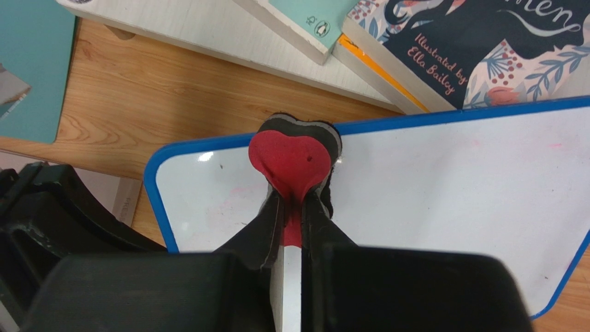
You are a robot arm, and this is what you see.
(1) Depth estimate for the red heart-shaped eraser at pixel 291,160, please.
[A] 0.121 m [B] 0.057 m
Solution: [A] 0.121 m
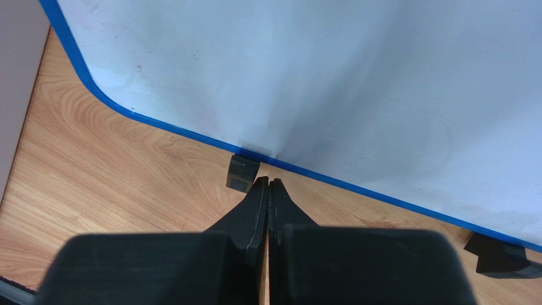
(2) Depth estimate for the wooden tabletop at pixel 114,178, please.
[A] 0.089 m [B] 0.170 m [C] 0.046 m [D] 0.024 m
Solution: [B] 0.170 m
